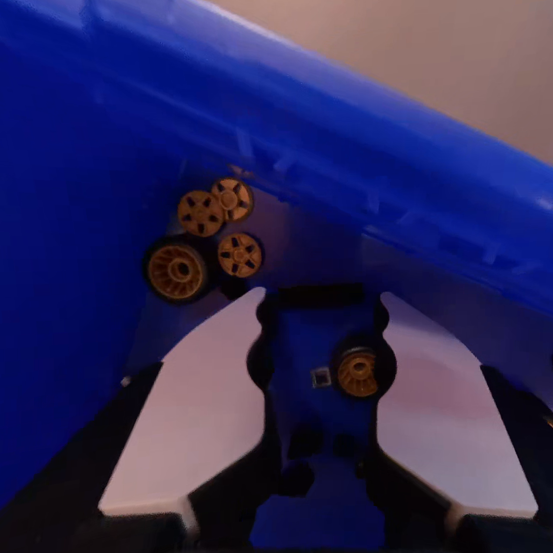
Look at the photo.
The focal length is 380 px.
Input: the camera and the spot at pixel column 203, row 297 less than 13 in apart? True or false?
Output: True.
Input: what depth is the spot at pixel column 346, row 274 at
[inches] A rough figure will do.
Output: 6
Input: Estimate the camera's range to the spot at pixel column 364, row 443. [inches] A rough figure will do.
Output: 6
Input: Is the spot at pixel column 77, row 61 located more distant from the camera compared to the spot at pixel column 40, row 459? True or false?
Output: False.
